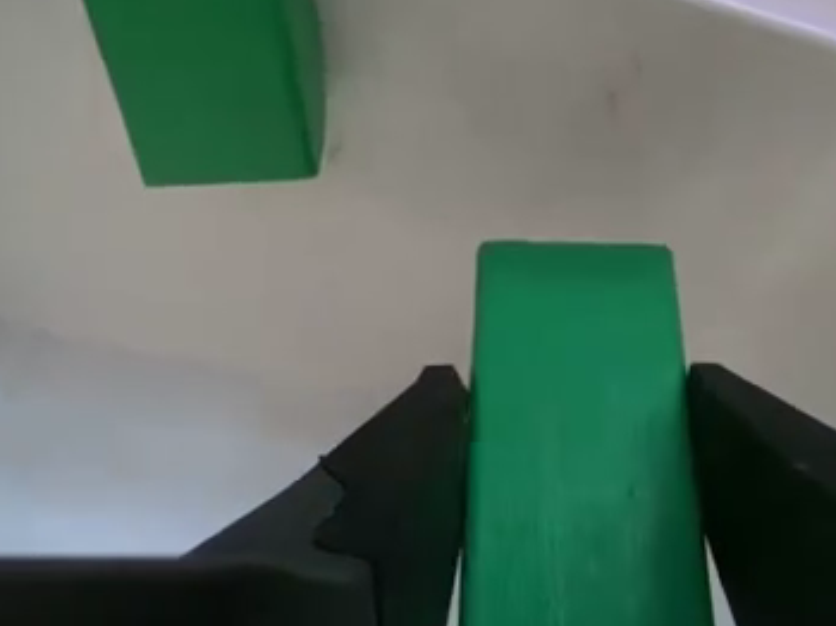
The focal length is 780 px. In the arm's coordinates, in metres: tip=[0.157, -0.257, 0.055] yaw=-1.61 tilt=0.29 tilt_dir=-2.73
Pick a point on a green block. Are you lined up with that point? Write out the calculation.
Green block: at (584, 457)
Where the gripper would land: (567, 404)
Offset right in the image ≈ -0.002 m
Offset up in the image ≈ 0.008 m, after correcting for the viewing angle (in raw pixels, the point is below the landing spot)
Image right, in the arm's axes = (cos(yaw), sin(yaw)) = (cos(-1.61), sin(-1.61)) = (-0.039, -0.999)
Image up, in the arm's axes = (-sin(yaw), cos(yaw)) = (0.999, -0.039)
Move = offset right * image right + offset up * image up = -0.002 * (-0.039, -0.999) + 0.008 * (0.999, -0.039) = (0.008, 0.002) m
Target = tip + move = (0.157, -0.257) + (0.008, 0.002) = (0.165, -0.255) m
Distance to move = sqrt(0.008^2 + 0.002^2) = 0.008 m
Lined up (within 0.02 m)? 0.008 < 0.02, so yes
